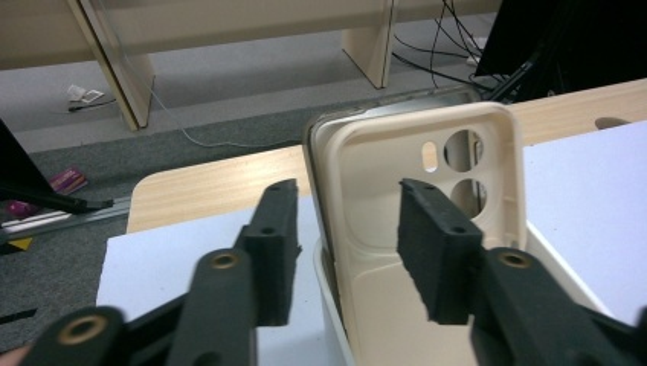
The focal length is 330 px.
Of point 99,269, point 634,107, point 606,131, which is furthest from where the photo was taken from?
point 99,269

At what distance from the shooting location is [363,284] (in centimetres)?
13.6

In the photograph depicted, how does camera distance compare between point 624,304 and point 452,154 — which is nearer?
point 452,154

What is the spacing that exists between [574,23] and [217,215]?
4.567 feet

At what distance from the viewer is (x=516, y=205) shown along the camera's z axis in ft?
0.46

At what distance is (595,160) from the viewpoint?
1.061 feet

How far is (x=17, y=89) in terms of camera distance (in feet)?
6.04

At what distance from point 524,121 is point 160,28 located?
1.37m

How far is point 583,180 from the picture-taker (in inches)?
12.00

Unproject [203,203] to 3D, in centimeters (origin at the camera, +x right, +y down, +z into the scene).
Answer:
(-11.5, 2.0, 31.9)

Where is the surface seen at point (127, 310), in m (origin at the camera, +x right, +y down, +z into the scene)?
(-0.133, 0.086, 0.223)

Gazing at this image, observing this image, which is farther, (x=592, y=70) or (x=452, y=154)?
(x=592, y=70)

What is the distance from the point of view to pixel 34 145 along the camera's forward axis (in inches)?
58.23

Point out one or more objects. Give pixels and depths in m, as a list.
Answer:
- cream phone case (388,176): 0.133 m

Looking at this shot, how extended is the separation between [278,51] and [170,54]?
70.0 cm

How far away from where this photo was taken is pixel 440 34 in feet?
6.62

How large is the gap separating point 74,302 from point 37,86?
1.54 meters

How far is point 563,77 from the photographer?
1.24 metres
